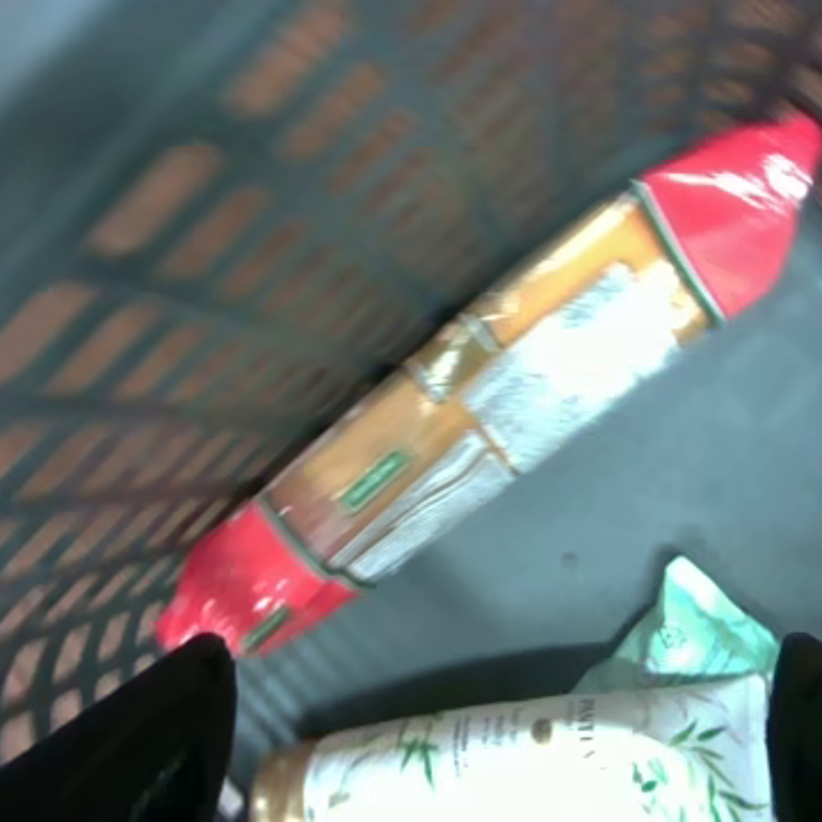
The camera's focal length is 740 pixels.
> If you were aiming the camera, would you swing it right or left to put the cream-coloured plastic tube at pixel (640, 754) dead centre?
right
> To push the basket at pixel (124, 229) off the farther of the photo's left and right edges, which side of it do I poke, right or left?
left
